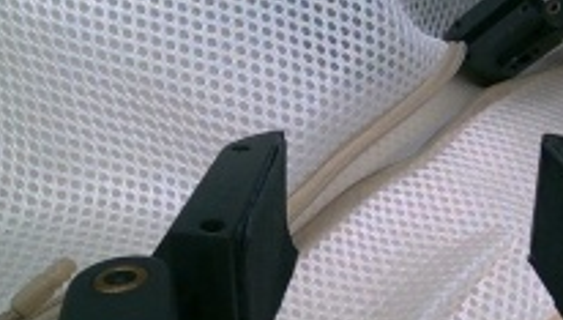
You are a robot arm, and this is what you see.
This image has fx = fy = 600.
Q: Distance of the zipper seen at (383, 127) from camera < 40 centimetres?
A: Yes
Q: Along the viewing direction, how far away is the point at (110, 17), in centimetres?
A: 18.8
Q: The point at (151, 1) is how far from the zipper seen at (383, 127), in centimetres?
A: 8.2
